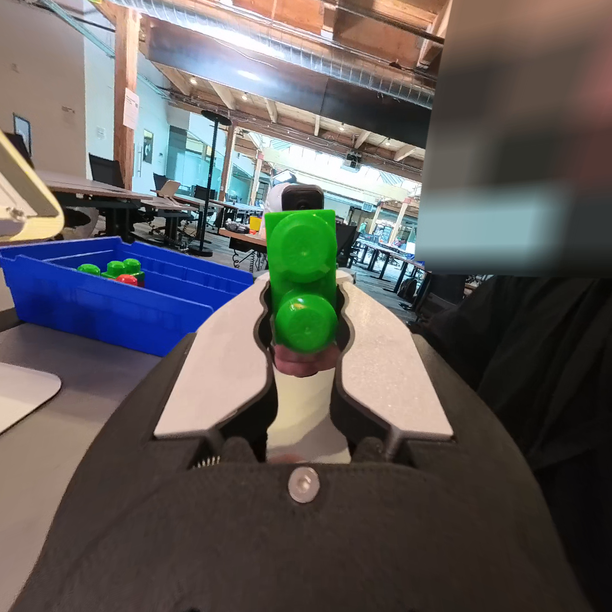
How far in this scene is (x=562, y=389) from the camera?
23.2 centimetres

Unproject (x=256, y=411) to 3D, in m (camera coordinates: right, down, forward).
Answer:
(-0.013, 0.028, 0.069)

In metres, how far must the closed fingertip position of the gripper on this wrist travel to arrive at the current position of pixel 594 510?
0.263

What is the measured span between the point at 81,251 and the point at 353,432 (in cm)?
54.9

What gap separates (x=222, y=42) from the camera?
3397mm

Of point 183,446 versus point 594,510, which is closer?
point 183,446

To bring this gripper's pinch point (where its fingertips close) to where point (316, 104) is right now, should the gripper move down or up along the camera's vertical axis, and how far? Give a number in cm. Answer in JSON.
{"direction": "up", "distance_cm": 285.5}

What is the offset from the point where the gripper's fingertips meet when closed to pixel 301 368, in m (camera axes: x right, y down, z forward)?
(-0.005, 0.072, 0.111)

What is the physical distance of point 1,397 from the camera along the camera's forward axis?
246 mm

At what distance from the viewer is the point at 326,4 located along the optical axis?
2630 millimetres

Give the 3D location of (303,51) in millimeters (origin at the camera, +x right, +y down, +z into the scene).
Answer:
(-28, -2950, 2980)

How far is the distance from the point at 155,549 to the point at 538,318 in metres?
0.374

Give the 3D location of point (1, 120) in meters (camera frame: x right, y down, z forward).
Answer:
(-5.749, -3.493, 4.847)

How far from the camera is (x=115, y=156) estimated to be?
11.988 ft

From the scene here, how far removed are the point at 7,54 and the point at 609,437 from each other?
8.432 meters

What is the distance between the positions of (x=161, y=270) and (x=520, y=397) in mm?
598

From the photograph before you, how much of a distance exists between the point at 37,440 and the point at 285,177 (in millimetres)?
3935

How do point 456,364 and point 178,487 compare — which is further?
point 456,364

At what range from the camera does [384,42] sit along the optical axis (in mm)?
3171

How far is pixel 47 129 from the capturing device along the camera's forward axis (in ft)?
16.377

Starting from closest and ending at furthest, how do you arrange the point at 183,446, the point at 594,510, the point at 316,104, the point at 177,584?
1. the point at 177,584
2. the point at 183,446
3. the point at 594,510
4. the point at 316,104

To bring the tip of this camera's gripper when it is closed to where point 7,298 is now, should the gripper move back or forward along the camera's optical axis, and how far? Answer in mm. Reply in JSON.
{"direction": "forward", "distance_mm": 255}

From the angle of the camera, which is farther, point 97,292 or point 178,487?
point 97,292

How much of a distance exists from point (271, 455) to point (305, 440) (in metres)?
0.046

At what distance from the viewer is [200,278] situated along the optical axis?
0.524 meters

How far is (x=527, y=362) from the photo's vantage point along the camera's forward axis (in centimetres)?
26.9

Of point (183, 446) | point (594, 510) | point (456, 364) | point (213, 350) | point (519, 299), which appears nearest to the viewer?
point (183, 446)
